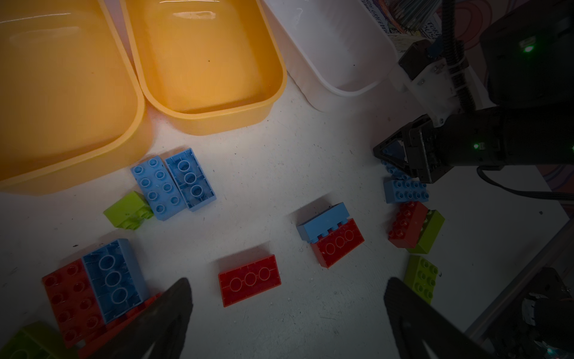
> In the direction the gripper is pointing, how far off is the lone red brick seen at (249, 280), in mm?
approx. 91 mm
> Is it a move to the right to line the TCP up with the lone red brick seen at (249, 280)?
no
